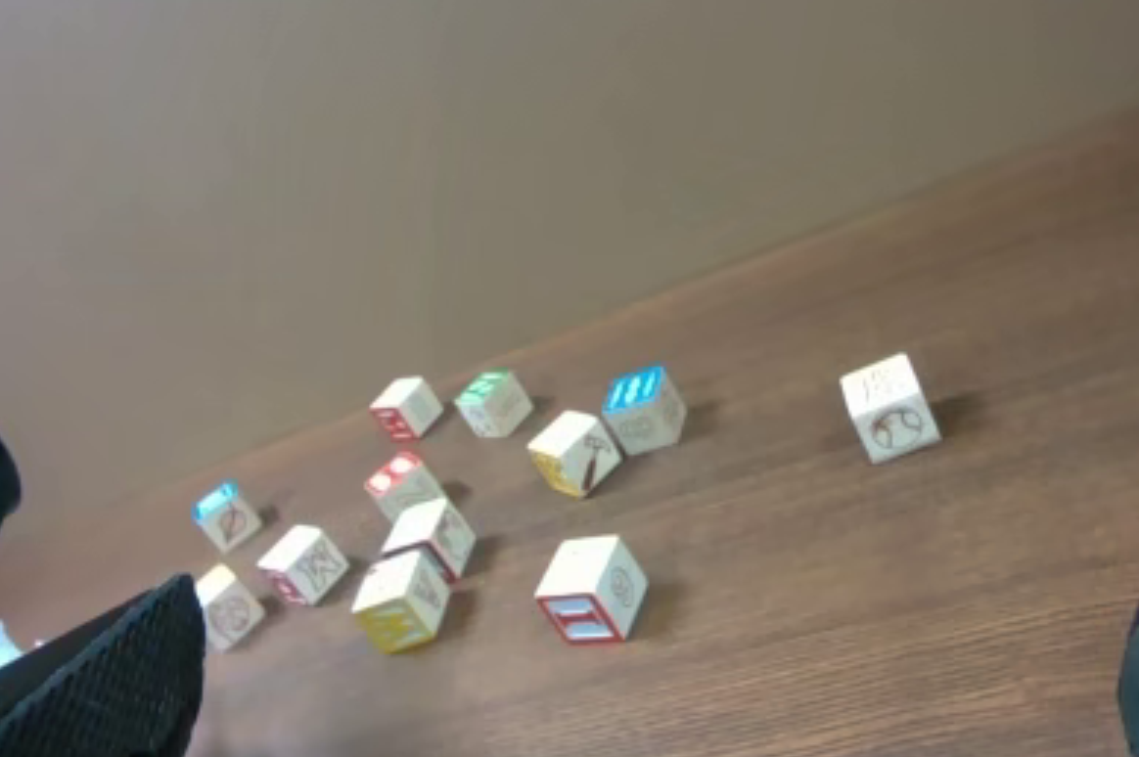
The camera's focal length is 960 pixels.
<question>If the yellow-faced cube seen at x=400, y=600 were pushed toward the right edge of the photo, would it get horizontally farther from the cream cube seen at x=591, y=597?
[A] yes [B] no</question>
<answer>[B] no</answer>
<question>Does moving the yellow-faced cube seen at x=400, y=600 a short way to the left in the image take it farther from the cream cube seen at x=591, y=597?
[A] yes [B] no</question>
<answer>[A] yes</answer>
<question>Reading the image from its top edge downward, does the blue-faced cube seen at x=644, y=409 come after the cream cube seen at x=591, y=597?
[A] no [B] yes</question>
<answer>[A] no</answer>
